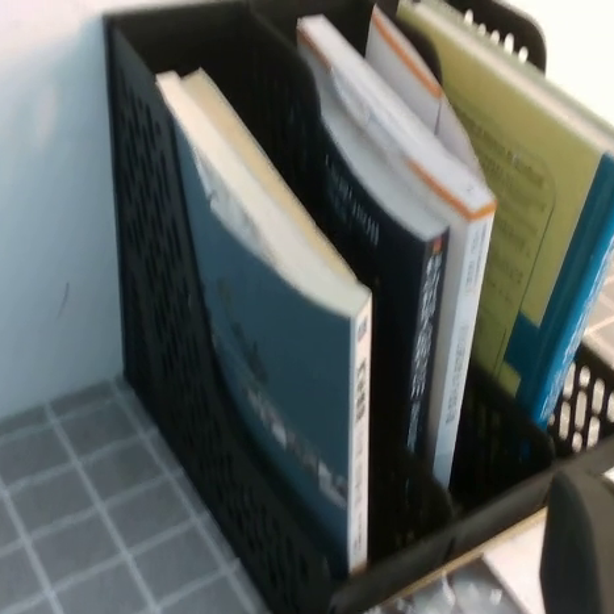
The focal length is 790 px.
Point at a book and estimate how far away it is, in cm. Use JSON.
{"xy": [288, 309], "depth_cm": 32.5}
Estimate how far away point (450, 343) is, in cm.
40.5
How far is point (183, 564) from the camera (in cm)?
50.8
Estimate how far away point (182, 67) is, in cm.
47.3
